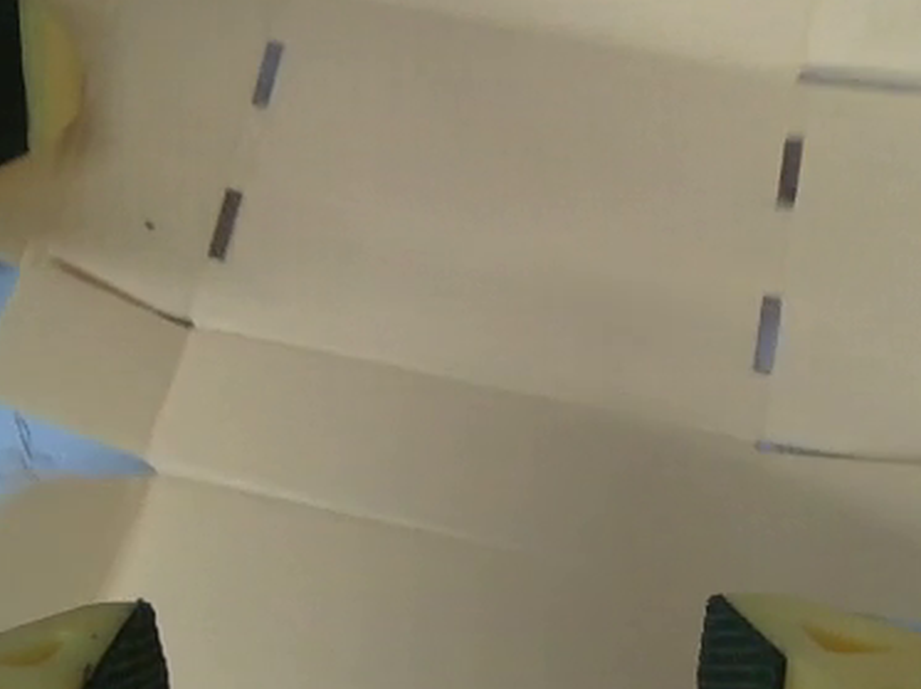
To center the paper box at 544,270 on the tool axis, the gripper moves 3.2 centimetres to the right and 3.5 centimetres down.
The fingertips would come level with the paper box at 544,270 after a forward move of 16.2 centimetres.
